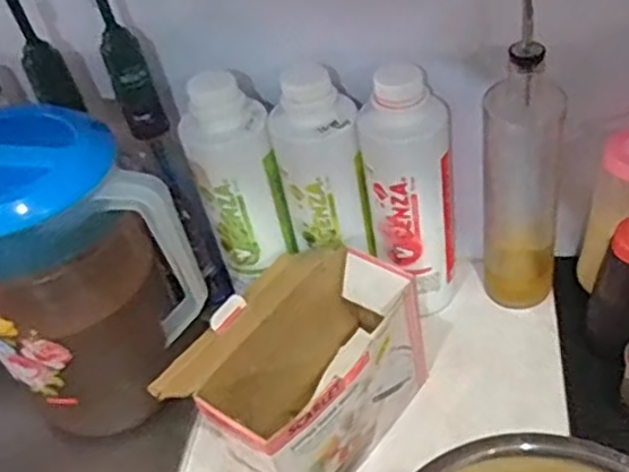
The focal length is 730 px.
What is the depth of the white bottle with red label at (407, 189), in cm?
67.9
